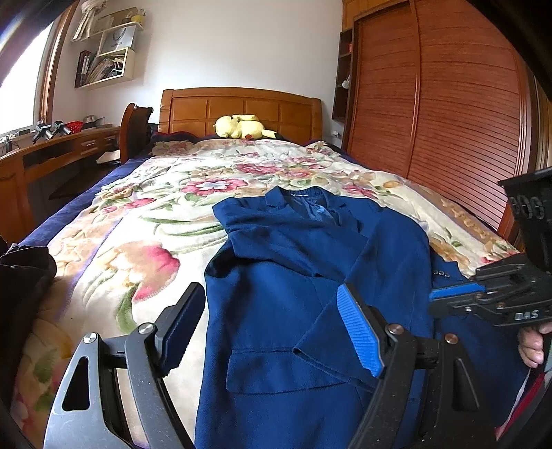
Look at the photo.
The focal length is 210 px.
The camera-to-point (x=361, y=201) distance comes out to 55.2 centimetres.
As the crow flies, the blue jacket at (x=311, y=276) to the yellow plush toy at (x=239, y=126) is 144.2 centimetres.
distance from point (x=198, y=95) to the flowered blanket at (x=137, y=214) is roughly 146.0 centimetres
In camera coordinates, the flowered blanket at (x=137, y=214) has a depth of 42.2 centimetres.
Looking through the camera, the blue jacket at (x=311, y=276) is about 28.1 centimetres away.
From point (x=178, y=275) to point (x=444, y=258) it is 52.9 centimetres.
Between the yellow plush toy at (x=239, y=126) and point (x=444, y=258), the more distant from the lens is the yellow plush toy at (x=239, y=126).
